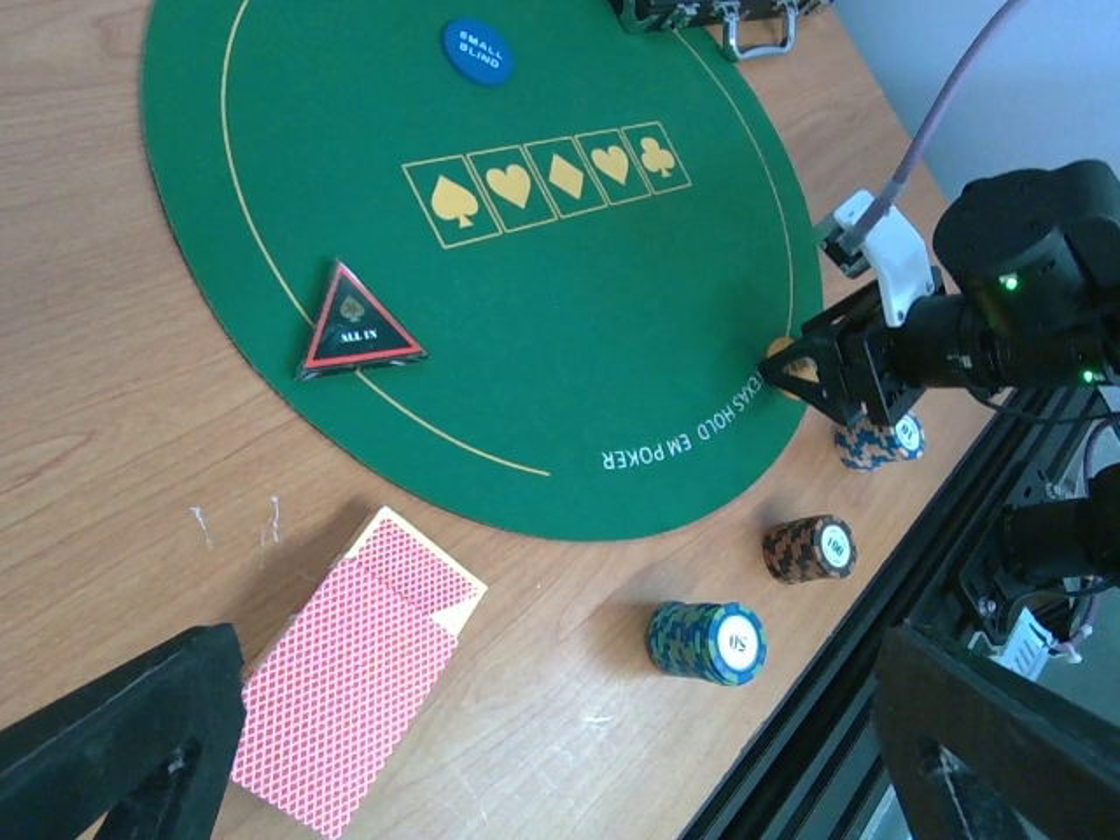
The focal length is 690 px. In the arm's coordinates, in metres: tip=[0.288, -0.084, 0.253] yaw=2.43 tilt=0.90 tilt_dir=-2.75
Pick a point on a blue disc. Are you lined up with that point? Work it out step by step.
Blue disc: at (476, 48)
Spot straight below the gripper: (297, 664)
Error right in the picture ≈ 0.069 m
Error up in the picture ≈ 0.378 m
Picture right, in the arm's axes = (cos(yaw), sin(yaw)) = (cos(2.43), sin(2.43)) = (-0.757, 0.653)
Picture up, in the arm's axes = (-sin(yaw), cos(yaw)) = (-0.653, -0.757)
Move = error right × picture right + error up × picture up = 0.069 × (-0.757, 0.653) + 0.378 × (-0.653, -0.757) = (-0.299, -0.241) m
Target = tip + move = (0.288, -0.084) + (-0.299, -0.241) = (-0.011, -0.325) m
Distance to move = √((-0.299)² + (-0.241)²) = 0.384 m
Lined up (within 0.02 m)? 0.384 ≥ 0.02, so no
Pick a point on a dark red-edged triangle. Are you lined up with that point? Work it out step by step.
Dark red-edged triangle: at (359, 333)
Spot straight below the gripper: (297, 664)
Error right in the picture ≈ 0.014 m
Error up in the picture ≈ 0.156 m
Picture right, in the arm's axes = (cos(yaw), sin(yaw)) = (cos(2.43), sin(2.43)) = (-0.757, 0.653)
Picture up, in the arm's axes = (-sin(yaw), cos(yaw)) = (-0.653, -0.757)
Move = error right × picture right + error up × picture up = 0.014 × (-0.757, 0.653) + 0.156 × (-0.653, -0.757) = (-0.112, -0.109) m
Target = tip + move = (0.288, -0.084) + (-0.112, -0.109) = (0.176, -0.193) m
Distance to move = √((-0.112)² + (-0.109)²) = 0.156 m
Lined up (within 0.02 m)? 0.156 ≥ 0.02, so no
